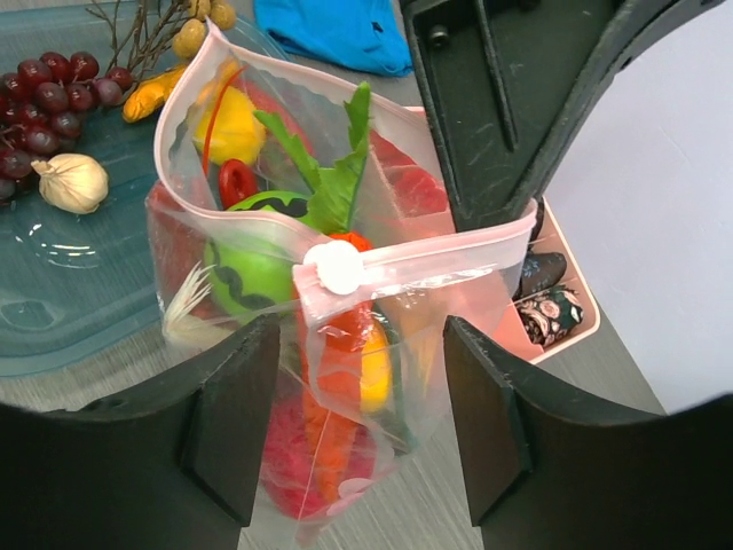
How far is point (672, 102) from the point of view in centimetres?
52.3

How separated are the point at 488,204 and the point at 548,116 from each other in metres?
0.032

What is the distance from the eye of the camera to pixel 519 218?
145 mm

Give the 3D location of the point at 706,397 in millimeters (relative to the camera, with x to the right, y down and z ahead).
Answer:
(469, 170, 616)

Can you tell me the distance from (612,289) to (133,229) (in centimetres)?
63.2

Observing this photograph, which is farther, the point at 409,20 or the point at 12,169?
the point at 12,169

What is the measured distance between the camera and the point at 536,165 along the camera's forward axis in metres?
0.138

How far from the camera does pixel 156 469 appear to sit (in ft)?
0.211

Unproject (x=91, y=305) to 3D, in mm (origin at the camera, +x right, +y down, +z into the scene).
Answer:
(-218, 24, 349)

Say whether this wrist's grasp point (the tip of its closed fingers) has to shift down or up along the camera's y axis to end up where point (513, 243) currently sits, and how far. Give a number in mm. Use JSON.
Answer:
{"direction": "up", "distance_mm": 28}

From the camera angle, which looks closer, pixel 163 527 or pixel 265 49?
pixel 163 527

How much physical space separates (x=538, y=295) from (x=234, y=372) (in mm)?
465

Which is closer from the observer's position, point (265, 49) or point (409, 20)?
point (409, 20)

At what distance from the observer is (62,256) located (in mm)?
353

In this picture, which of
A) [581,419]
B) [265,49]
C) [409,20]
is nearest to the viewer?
[581,419]

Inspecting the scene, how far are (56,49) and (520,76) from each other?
14.95 inches

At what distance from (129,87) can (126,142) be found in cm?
4.7

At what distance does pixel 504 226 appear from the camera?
0.459ft

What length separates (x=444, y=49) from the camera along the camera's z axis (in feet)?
0.481

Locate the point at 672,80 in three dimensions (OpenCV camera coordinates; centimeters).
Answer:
(35.4, -22.5, 51.6)

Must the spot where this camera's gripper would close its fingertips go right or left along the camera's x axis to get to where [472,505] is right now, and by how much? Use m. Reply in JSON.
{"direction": "right", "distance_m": 0.028}

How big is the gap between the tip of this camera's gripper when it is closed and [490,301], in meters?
0.046

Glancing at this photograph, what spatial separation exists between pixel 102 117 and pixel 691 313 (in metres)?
0.721

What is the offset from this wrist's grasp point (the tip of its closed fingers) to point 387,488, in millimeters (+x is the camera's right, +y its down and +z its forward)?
(21, 182, 268)

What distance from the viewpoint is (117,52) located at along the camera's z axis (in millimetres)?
377

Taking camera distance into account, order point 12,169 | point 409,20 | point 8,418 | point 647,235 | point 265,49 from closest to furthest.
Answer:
1. point 8,418
2. point 409,20
3. point 12,169
4. point 265,49
5. point 647,235

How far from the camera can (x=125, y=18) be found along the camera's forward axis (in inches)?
14.83
